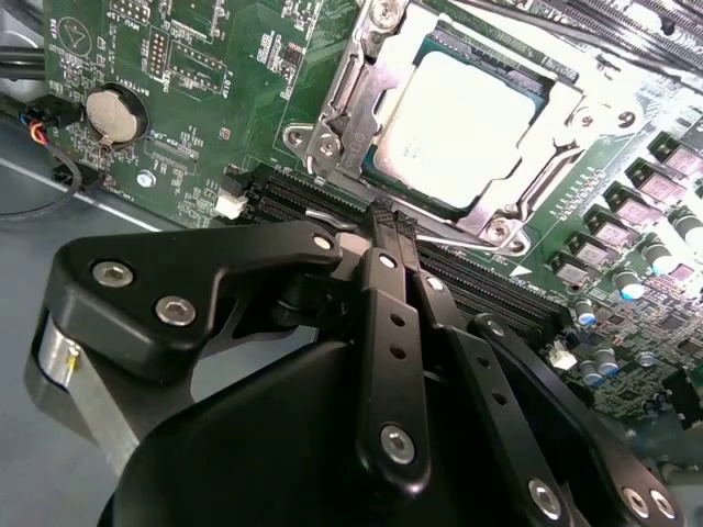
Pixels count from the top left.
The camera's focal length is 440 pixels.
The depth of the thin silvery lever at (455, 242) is 0.17 meters.
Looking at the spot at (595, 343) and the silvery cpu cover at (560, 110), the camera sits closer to the silvery cpu cover at (560, 110).
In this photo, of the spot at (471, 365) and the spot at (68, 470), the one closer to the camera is the spot at (471, 365).
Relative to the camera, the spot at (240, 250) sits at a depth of 0.09 meters.
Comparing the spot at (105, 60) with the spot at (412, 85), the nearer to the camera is the spot at (412, 85).
